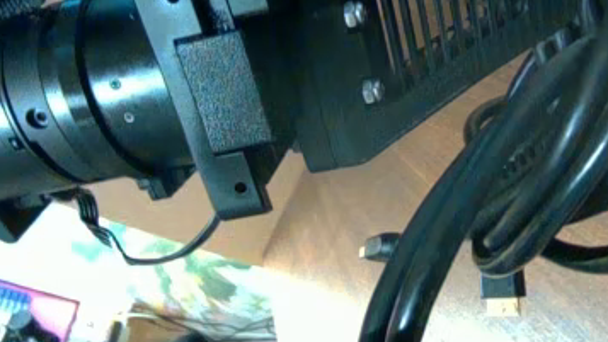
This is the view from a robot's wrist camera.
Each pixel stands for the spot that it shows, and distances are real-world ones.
[INFO] the spot at (x=603, y=123) ↔ the spot at (x=516, y=29) distance: 2.8 in
[INFO] viewer distance to the spot at (x=91, y=34): 6.2 in
[INFO] Distance (the spot at (x=91, y=34), the spot at (x=521, y=325)): 10.7 in
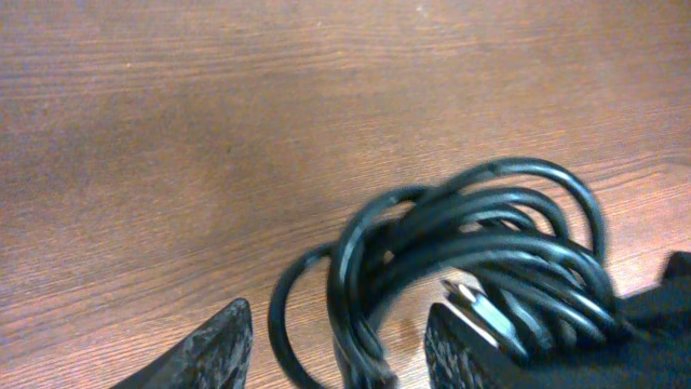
[INFO] the spot at (x=307, y=85) ↔ the spot at (x=42, y=42) distance: 7.8 in
[INFO] viewer distance to the spot at (x=347, y=170): 11.5 in
[INFO] Distance (the spot at (x=669, y=206), the spot at (x=463, y=336)): 17.5 in
